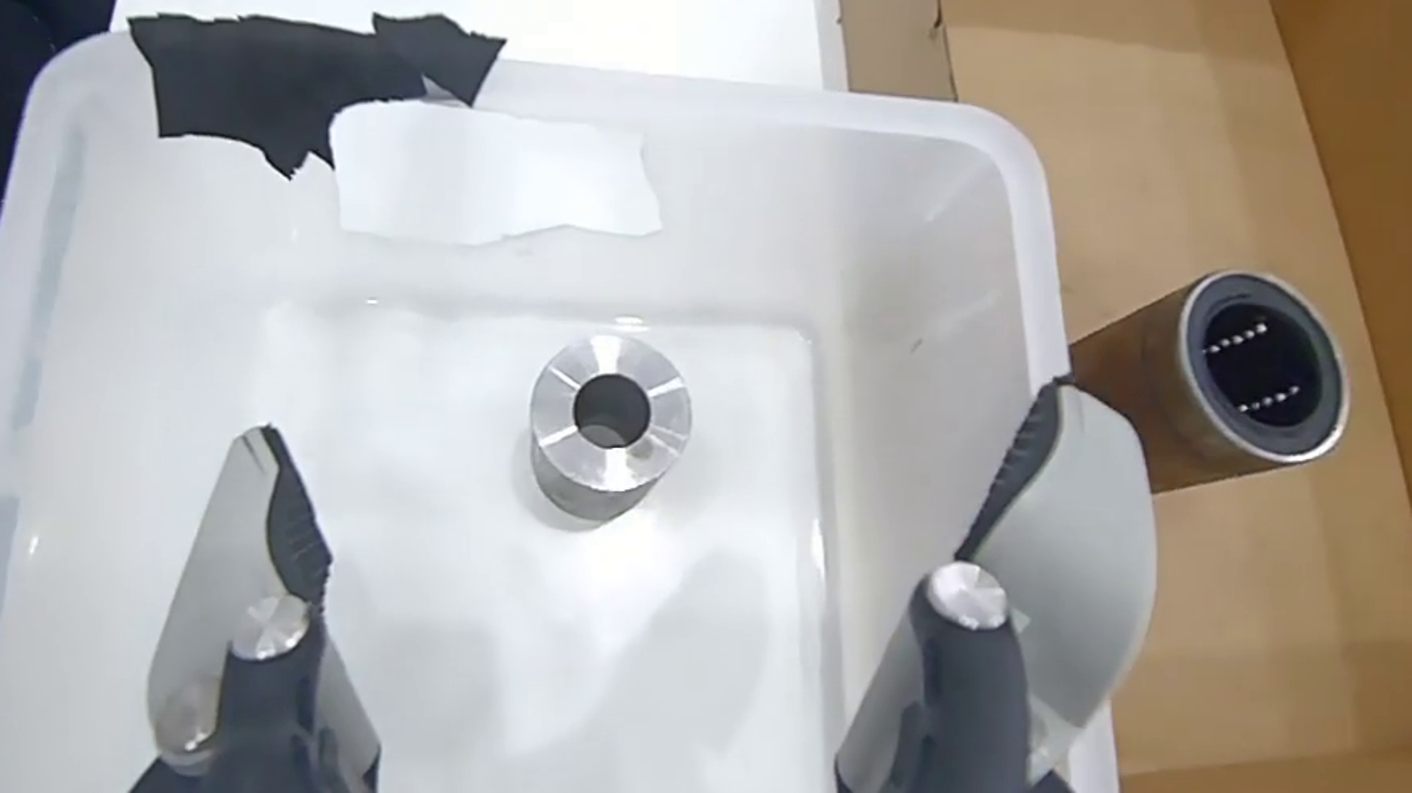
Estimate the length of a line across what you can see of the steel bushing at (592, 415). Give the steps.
Actual span ≈ 3.8 cm
Edges: (542, 370), (661, 476)
Span in pixels = √((661 - 542)² + (476 - 370)²) = 159 px
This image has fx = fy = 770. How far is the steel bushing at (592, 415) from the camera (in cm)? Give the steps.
Depth = focal length · actual span / span in pixels = 770 · 3.8 / 159 = 18.4 cm
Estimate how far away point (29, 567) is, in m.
0.134
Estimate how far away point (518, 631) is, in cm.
21.3
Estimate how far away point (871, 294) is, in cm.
21.6
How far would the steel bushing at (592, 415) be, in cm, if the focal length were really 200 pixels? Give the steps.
Depth = focal length · actual span / span in pixels = 200 · 3.8 / 159 = 4.8 cm
